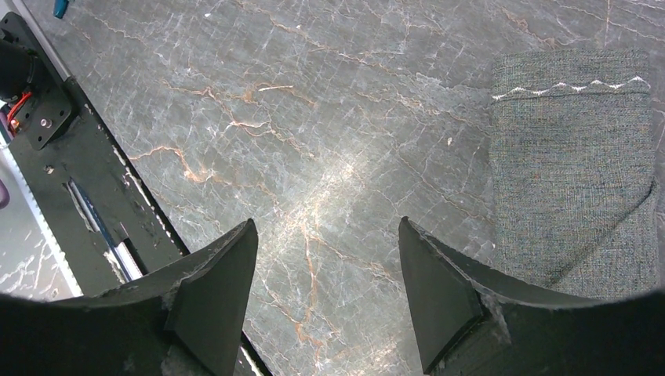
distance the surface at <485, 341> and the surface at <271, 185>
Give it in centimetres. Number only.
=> 24.1
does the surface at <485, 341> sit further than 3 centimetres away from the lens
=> yes
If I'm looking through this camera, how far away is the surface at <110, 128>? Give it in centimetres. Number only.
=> 35.8
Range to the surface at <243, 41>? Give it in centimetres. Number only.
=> 32.0
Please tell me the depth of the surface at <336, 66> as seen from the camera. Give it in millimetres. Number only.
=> 286
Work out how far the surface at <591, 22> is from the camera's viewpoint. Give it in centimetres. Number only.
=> 23.0
